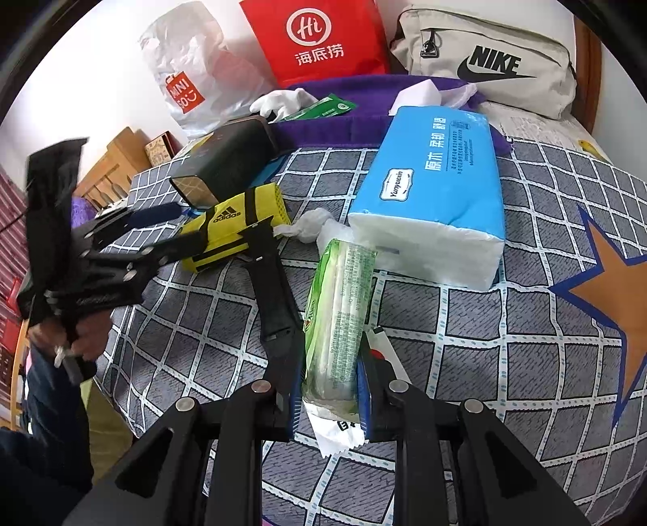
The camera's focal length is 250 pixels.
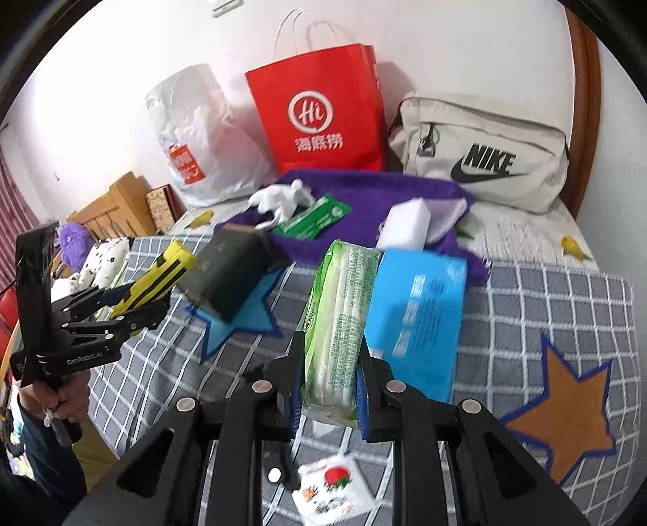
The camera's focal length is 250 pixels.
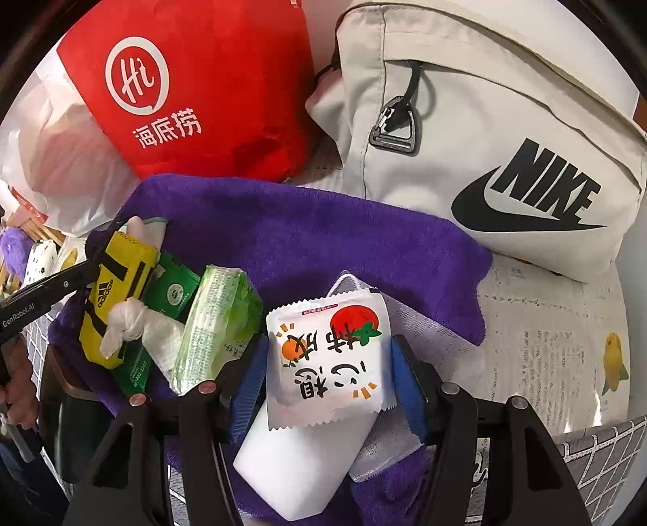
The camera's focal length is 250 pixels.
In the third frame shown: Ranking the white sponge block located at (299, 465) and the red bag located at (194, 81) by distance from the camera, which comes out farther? the red bag
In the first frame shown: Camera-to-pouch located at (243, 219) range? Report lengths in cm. roughly 20.0 centimetres
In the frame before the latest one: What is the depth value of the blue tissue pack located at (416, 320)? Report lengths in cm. roughly 18.9 centimetres
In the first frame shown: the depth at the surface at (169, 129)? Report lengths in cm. roughly 66.3 centimetres
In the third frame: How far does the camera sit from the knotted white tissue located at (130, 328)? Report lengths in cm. roughly 12.2 centimetres
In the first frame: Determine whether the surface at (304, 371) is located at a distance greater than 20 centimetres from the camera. no
